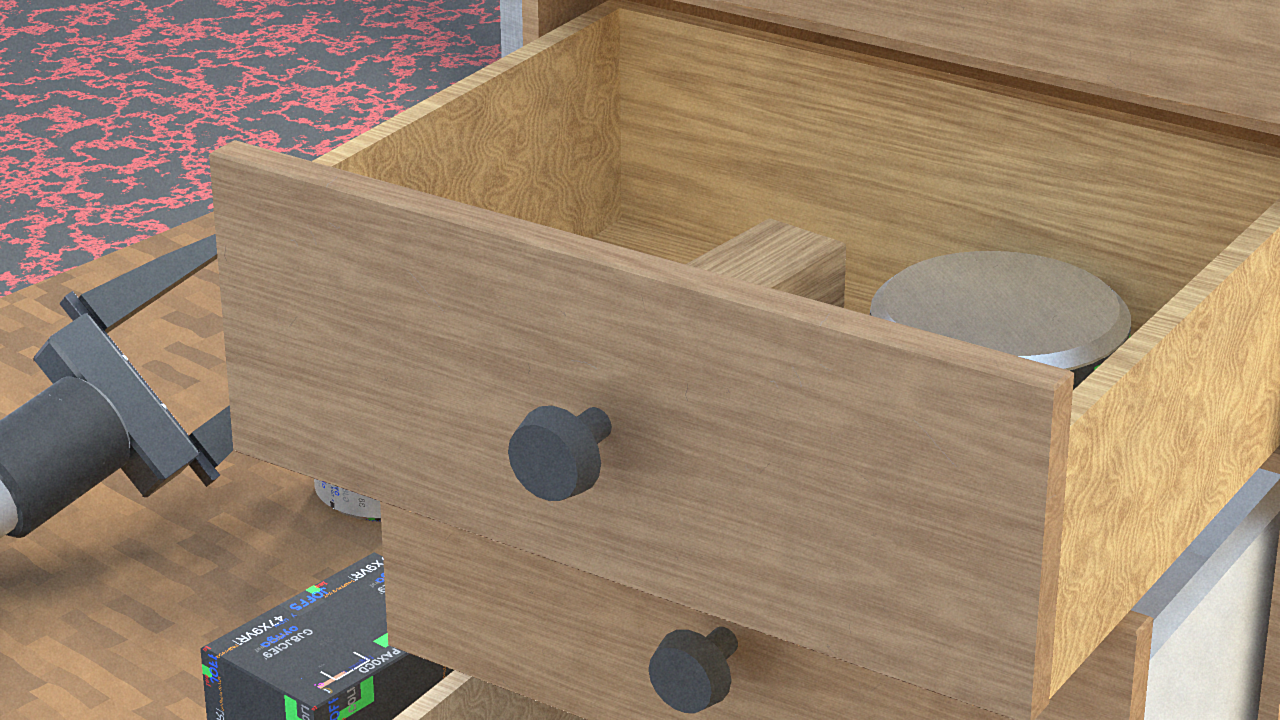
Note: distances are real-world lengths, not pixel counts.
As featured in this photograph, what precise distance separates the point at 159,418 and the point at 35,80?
118.03 inches

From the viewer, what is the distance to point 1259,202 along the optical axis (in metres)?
0.918

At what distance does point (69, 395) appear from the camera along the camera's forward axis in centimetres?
150.7

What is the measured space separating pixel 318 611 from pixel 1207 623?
39.2 cm

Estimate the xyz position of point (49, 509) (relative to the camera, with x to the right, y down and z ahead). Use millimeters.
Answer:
(-310, 78, 1489)

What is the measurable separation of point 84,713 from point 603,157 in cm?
51.0

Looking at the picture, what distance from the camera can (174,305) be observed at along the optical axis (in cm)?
180.4

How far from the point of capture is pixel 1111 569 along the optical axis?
810 mm

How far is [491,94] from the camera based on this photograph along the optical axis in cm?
97.3

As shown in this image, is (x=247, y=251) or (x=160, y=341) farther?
(x=160, y=341)

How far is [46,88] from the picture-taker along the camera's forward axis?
438.9cm

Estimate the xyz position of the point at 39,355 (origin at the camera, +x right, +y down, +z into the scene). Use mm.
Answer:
(-326, -2, 1539)

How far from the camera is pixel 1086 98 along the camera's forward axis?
1.144 m

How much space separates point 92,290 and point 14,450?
0.118 m

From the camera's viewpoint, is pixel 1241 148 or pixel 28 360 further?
pixel 28 360

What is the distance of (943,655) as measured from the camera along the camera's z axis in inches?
30.96

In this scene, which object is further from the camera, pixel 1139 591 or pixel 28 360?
pixel 28 360

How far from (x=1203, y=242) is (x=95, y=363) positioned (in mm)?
765

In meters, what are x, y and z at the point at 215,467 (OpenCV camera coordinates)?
(-0.232, 0.059, 1.552)

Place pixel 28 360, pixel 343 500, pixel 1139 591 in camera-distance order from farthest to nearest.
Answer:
pixel 28 360 → pixel 343 500 → pixel 1139 591

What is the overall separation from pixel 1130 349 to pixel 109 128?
359.7 cm

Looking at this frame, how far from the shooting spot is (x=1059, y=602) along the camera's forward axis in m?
0.780

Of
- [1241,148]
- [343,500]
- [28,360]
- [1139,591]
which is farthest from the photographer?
[28,360]
